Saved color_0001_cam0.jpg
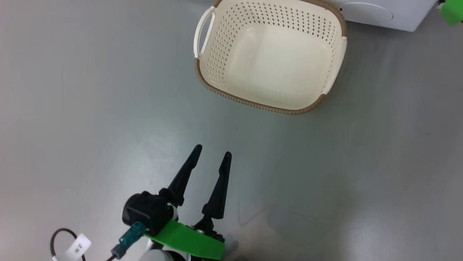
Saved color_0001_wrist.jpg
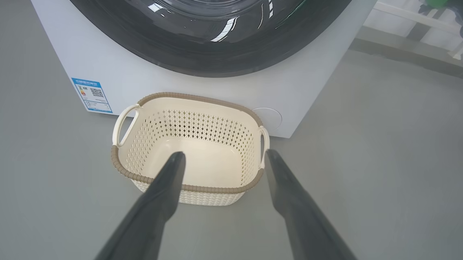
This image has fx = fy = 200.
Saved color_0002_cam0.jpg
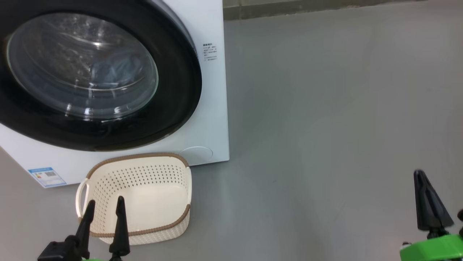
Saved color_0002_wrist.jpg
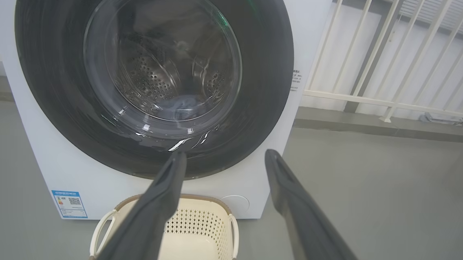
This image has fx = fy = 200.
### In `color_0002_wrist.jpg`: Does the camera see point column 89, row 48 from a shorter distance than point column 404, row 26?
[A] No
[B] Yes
B

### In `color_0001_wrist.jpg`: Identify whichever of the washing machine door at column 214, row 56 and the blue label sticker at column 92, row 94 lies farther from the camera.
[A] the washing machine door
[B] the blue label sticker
B

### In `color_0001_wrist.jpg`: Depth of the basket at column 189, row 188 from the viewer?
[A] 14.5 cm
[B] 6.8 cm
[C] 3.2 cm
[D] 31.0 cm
D

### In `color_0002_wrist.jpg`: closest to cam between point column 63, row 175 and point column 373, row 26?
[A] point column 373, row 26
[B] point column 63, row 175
B

